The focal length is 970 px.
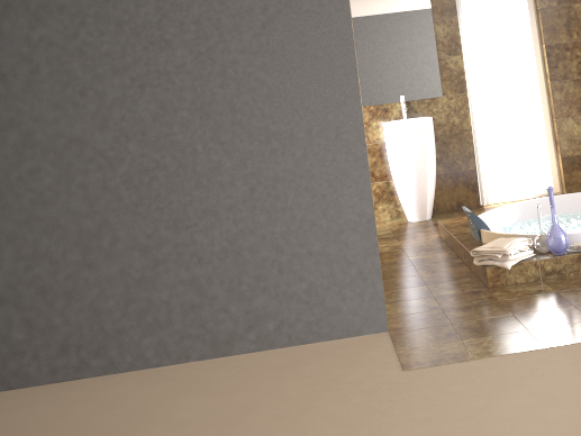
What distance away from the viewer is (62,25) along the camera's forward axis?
209 inches

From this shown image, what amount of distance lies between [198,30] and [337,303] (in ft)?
5.39

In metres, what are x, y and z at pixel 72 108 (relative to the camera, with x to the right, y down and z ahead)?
(-1.16, -0.59, 5.37)

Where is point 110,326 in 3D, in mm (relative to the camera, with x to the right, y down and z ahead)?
(-922, 525, 5516)

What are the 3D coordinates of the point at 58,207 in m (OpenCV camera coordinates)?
(-1.21, -0.08, 5.44)

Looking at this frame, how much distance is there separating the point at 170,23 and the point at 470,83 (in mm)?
4455

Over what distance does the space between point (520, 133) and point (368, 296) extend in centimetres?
424

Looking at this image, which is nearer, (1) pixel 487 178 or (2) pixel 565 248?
(2) pixel 565 248

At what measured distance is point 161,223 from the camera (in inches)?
214

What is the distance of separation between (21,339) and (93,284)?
0.44m

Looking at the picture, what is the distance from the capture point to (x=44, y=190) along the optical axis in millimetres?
5424

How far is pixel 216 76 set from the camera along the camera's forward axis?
5342 mm

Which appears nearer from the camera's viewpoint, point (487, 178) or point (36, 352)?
point (36, 352)

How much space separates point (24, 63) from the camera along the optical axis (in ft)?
17.5

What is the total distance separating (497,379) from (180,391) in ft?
5.00

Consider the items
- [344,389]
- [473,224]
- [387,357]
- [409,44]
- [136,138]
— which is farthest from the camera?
[409,44]

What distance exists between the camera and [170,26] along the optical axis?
5.31m

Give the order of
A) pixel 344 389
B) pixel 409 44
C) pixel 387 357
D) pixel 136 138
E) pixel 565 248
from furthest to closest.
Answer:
1. pixel 409 44
2. pixel 565 248
3. pixel 136 138
4. pixel 387 357
5. pixel 344 389

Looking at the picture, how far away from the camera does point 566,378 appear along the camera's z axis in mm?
4351

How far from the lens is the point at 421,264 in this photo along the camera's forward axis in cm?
711

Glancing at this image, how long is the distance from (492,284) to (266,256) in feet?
4.95

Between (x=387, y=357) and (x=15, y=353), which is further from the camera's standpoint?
(x=15, y=353)

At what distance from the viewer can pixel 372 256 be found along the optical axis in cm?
547
